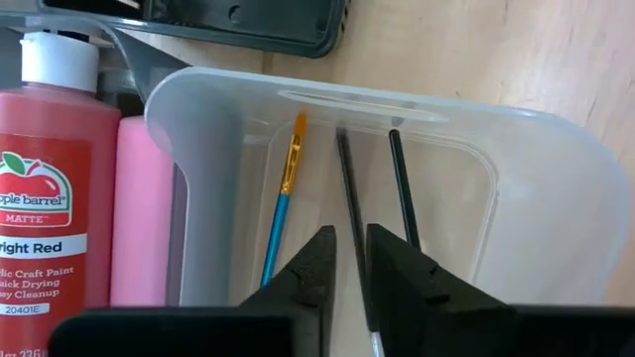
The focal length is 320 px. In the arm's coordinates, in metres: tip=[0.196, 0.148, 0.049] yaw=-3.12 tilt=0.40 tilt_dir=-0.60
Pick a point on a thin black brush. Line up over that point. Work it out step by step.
Thin black brush: at (348, 181)
Where the gripper would land: (378, 204)
Error right in the picture ≈ -0.016 m
Error up in the picture ≈ 0.011 m
Picture right, in the arm's axes = (cos(yaw), sin(yaw)) = (cos(-3.12), sin(-3.12)) = (-1.000, -0.022)
Picture up, in the arm's axes = (-sin(yaw), cos(yaw)) = (0.022, -1.000)
Move = error right * picture right + error up * picture up = -0.016 * (-1.000, -0.022) + 0.011 * (0.022, -1.000) = (0.016, -0.011) m
New position = tip + move = (0.196, 0.148) + (0.016, -0.011) = (0.212, 0.137) m
Distance to move = sqrt(0.016^2 + (-0.011)^2) = 0.019 m
Lined up before the move (within 0.02 m)? 0.019 < 0.02, so yes
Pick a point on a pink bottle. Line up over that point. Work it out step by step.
Pink bottle: at (144, 218)
Where the gripper would land: (378, 204)
Error right in the picture ≈ -0.098 m
Error up in the picture ≈ -0.002 m
Picture right, in the arm's axes = (cos(yaw), sin(yaw)) = (cos(-3.12), sin(-3.12)) = (-1.000, -0.022)
Picture up, in the arm's axes = (-sin(yaw), cos(yaw)) = (0.022, -1.000)
Move = error right * picture right + error up * picture up = -0.098 * (-1.000, -0.022) + (-0.002) * (0.022, -1.000) = (0.098, 0.004) m
New position = tip + move = (0.196, 0.148) + (0.098, 0.004) = (0.294, 0.152) m
Distance to move = sqrt(0.098^2 + 0.004^2) = 0.098 m
Lined up before the move (within 0.02 m)? 0.098 >= 0.02, so no
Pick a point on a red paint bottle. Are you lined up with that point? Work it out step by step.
Red paint bottle: at (45, 199)
Where the gripper would land: (378, 204)
Error right in the picture ≈ -0.127 m
Error up in the picture ≈ 0.009 m
Picture right, in the arm's axes = (cos(yaw), sin(yaw)) = (cos(-3.12), sin(-3.12)) = (-1.000, -0.022)
Picture up, in the arm's axes = (-sin(yaw), cos(yaw)) = (0.022, -1.000)
Move = error right * picture right + error up * picture up = -0.127 * (-1.000, -0.022) + 0.009 * (0.022, -1.000) = (0.127, -0.006) m
New position = tip + move = (0.196, 0.148) + (0.127, -0.006) = (0.323, 0.142) m
Distance to move = sqrt(0.127^2 + (-0.006)^2) = 0.127 m
Lined up (within 0.02 m)? 0.127 >= 0.02, so no
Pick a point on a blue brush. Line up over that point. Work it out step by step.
Blue brush: at (283, 212)
Where the gripper would land: (378, 204)
Error right in the picture ≈ -0.052 m
Error up in the picture ≈ -0.007 m
Picture right, in the arm's axes = (cos(yaw), sin(yaw)) = (cos(-3.12), sin(-3.12)) = (-1.000, -0.022)
Picture up, in the arm's axes = (-sin(yaw), cos(yaw)) = (0.022, -1.000)
Move = error right * picture right + error up * picture up = -0.052 * (-1.000, -0.022) + (-0.007) * (0.022, -1.000) = (0.052, 0.008) m
New position = tip + move = (0.196, 0.148) + (0.052, 0.008) = (0.248, 0.156) m
Distance to move = sqrt(0.052^2 + 0.008^2) = 0.053 m
Lined up before the move (within 0.02 m)? 0.053 >= 0.02, so no
